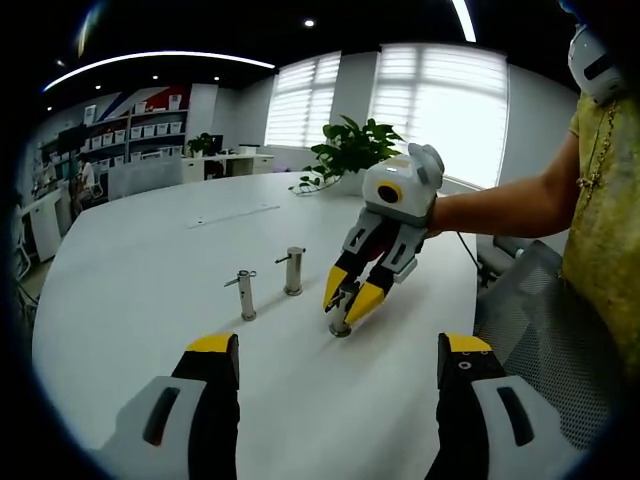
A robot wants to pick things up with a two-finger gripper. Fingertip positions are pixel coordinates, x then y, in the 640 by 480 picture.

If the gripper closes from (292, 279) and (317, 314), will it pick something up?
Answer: No

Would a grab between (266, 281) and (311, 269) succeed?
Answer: Yes

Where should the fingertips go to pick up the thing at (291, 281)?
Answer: [[266, 277], [309, 268]]

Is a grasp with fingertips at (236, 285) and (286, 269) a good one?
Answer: No

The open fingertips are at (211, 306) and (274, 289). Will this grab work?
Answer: Yes

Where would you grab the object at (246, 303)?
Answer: [[213, 306], [272, 288]]

